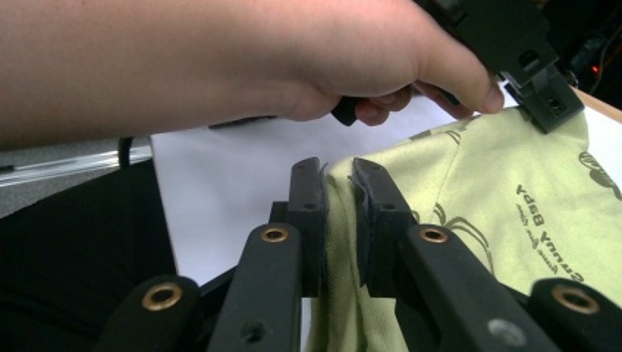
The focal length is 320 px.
In this image, is pixel (383, 72) over 220 mm away from the camera? -> No
Estimate the camera's range to pixel (408, 270). -> ~72 mm
I want to know how far pixel (56, 71) is from the camera. -> ~106 mm
Which is nearer to the camera, would you say: pixel (292, 43) or pixel (273, 176)? -> Pixel (292, 43)
Give the depth of pixel (250, 25) relative to the camera. -> ~123 mm
Pixel (386, 209) is how far from the camera? -> ~80 mm
